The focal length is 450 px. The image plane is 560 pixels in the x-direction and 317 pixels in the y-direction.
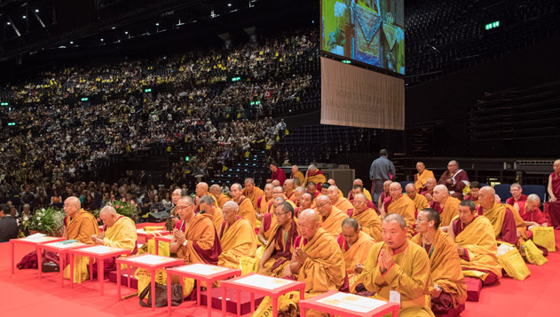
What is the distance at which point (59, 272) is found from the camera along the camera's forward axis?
7440mm

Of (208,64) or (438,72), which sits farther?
(208,64)

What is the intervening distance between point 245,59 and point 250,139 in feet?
26.8

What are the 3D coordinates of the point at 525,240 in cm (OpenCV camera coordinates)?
(440, 146, 825)

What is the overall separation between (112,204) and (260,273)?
7.36m

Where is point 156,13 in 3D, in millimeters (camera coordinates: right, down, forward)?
(-5238, -6139, 19182)

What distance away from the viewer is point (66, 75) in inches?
1291

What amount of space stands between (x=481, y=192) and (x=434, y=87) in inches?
413

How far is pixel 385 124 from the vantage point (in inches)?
555

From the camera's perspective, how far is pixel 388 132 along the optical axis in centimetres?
1759

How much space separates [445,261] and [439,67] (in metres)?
14.2

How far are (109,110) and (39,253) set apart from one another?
2253 centimetres

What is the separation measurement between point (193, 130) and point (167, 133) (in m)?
1.86

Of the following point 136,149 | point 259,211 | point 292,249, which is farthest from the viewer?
point 136,149

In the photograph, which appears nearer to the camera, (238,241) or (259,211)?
(238,241)

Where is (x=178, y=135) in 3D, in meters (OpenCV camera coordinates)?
(-4.99, -1.14, 22.28)

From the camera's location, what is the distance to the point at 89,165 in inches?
849

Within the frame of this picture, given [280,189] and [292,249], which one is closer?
[292,249]

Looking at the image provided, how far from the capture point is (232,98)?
23868 mm

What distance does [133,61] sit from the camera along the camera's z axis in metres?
31.4

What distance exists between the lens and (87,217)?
7494 millimetres

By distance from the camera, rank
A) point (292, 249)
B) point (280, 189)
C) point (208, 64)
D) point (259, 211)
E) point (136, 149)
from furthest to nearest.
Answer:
point (208, 64)
point (136, 149)
point (259, 211)
point (280, 189)
point (292, 249)

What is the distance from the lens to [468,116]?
16.1 metres
